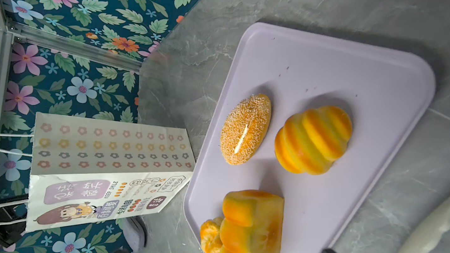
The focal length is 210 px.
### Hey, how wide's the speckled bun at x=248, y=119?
roughly 6 cm

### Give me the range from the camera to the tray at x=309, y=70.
roughly 27 cm

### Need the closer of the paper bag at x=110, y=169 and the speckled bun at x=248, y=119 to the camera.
the speckled bun

